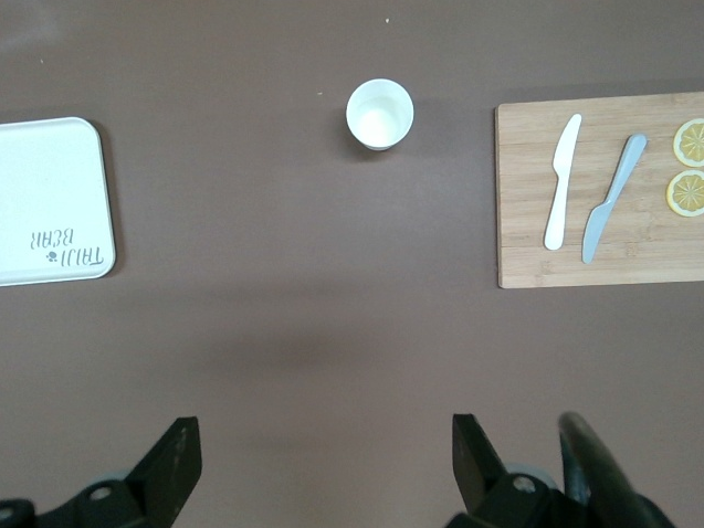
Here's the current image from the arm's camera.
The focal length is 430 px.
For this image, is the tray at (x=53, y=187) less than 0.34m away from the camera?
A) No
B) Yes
A

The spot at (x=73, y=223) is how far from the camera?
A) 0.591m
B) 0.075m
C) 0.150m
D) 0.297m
A

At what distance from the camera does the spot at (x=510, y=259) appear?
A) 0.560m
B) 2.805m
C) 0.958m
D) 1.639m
A

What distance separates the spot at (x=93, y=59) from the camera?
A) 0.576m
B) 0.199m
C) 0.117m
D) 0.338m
A

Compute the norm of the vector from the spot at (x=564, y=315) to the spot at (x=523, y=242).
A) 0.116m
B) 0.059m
A

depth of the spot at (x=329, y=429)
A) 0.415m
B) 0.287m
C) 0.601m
C

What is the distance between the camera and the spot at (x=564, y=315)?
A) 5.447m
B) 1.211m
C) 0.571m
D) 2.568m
C

